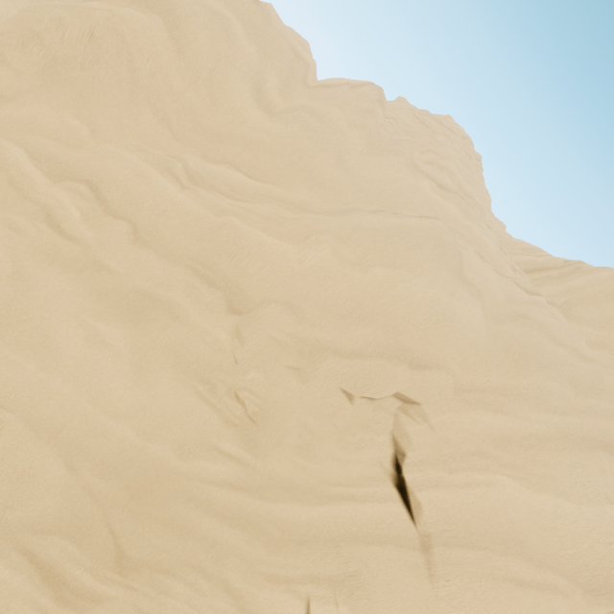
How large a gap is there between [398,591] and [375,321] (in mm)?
5123

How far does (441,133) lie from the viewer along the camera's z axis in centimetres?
1766

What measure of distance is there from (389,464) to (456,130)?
2004cm

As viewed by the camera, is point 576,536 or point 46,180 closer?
point 576,536

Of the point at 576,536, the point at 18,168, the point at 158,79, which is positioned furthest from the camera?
the point at 158,79

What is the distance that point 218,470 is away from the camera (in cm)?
712

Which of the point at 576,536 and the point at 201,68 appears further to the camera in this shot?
the point at 201,68

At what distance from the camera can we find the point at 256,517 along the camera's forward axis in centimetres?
709

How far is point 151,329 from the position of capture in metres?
6.61

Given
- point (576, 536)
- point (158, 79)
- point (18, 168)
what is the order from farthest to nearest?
point (158, 79)
point (18, 168)
point (576, 536)

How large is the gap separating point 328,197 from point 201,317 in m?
4.79

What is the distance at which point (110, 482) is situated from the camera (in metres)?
6.07

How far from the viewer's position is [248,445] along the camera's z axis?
7.32 metres

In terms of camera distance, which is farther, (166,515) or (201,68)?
(201,68)

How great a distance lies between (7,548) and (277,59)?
1197 cm

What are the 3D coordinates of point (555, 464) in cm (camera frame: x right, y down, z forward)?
(513, 325, 633)

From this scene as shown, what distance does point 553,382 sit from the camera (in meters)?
6.85

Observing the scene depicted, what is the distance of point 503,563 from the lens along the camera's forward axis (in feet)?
18.1

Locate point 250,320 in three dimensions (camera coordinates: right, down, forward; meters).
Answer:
(-1.29, 0.32, 7.06)

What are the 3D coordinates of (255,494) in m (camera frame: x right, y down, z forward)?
(-1.21, 4.43, 7.25)

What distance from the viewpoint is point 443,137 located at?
1750cm

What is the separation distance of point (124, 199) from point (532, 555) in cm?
1072

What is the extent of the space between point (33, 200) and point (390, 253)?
766cm
